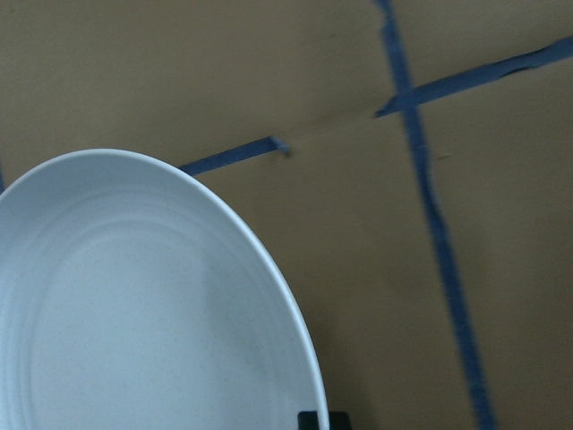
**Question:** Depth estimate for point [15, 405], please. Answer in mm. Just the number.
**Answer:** 229

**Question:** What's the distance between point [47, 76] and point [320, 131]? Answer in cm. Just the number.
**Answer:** 27.5

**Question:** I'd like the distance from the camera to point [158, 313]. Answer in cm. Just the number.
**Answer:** 20.3

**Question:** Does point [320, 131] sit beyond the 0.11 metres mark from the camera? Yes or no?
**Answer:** yes

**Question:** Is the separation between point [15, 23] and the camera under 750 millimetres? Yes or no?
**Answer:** yes

